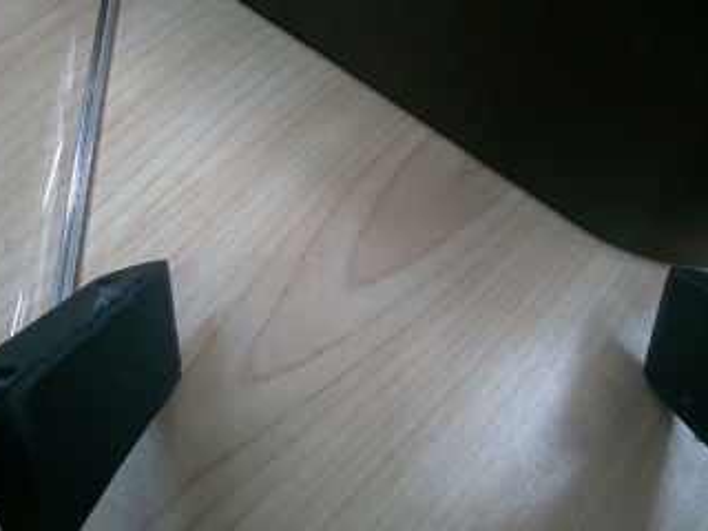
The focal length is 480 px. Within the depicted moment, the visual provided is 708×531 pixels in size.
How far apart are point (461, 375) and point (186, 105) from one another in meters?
0.095

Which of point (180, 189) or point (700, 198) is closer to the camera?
point (700, 198)

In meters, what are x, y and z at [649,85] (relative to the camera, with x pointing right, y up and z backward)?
(0.045, 0.028, -0.072)

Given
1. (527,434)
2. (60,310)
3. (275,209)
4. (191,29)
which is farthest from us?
(191,29)

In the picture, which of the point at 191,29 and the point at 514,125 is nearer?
the point at 514,125

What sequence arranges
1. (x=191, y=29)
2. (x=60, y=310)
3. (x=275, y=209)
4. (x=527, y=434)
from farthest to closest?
(x=191, y=29), (x=275, y=209), (x=527, y=434), (x=60, y=310)

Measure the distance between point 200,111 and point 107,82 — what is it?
2.8 cm

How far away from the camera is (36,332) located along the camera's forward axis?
63 millimetres

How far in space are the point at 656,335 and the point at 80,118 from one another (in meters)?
0.138

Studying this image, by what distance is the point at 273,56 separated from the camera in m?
0.131

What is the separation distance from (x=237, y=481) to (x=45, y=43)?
129mm

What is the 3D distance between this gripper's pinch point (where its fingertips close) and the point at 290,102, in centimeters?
5.9

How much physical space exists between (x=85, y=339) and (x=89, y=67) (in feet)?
0.327

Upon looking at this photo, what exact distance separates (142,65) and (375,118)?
6.5 cm

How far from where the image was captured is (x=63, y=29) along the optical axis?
0.137 metres

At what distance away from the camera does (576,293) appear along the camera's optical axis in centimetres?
10.1

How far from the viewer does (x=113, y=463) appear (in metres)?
0.069

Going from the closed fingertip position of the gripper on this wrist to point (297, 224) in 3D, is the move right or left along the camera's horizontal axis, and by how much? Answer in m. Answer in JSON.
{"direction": "left", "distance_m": 0.025}

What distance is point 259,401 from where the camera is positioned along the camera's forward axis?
0.304 feet

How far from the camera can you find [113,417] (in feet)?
0.226

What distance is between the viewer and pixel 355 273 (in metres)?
0.104

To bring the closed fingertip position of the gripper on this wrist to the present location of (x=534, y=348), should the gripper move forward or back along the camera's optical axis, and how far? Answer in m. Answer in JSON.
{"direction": "back", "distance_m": 0.017}

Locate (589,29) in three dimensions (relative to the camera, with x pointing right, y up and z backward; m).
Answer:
(0.037, 0.037, -0.073)

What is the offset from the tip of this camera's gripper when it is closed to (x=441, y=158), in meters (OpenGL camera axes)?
(0.008, 0.034, -0.003)

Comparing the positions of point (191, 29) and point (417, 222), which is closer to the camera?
point (417, 222)

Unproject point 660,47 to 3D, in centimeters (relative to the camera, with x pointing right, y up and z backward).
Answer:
(4.4, 3.1, -6.7)

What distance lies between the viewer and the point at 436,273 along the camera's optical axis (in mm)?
103
